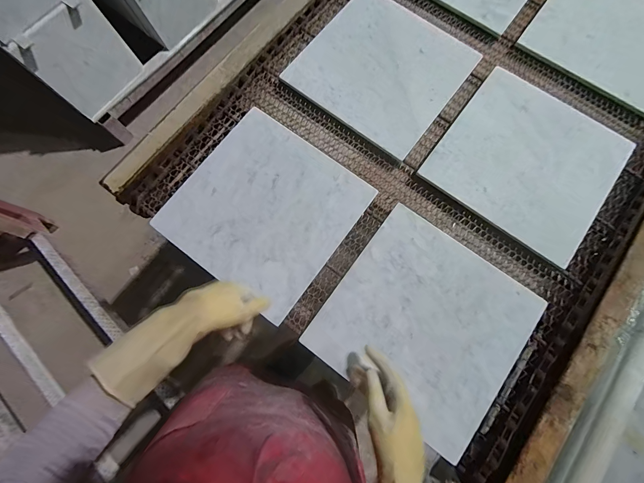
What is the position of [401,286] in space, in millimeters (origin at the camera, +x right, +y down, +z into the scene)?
(136, 76, 544)

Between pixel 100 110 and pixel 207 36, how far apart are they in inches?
22.43

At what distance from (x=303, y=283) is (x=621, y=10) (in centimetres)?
88.4

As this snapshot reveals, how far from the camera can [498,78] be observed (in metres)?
0.617

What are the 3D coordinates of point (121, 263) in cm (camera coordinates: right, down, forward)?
(-84.1, 8.9, 131.3)

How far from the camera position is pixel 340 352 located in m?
0.527

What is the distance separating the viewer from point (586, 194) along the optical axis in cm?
57.0

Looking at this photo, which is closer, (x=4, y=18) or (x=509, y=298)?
(x=509, y=298)

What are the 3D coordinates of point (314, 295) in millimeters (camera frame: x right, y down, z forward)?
(-13, 95, 562)

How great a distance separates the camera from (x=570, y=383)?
0.511m

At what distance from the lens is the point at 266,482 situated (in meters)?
0.324

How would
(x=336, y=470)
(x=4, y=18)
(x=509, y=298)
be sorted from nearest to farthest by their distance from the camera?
(x=336, y=470) < (x=509, y=298) < (x=4, y=18)

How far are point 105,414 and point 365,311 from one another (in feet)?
1.218

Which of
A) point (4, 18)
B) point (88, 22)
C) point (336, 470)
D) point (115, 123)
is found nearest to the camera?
point (336, 470)

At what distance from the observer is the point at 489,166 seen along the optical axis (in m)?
0.575

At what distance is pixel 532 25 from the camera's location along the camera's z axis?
2.148 ft

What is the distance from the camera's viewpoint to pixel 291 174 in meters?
0.586

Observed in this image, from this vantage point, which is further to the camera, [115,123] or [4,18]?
[115,123]

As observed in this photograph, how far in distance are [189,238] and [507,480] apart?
637 millimetres

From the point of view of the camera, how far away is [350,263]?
571 millimetres

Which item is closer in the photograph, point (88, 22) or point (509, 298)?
point (509, 298)

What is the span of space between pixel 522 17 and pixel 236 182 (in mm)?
703

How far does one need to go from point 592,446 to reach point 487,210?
3.333 feet
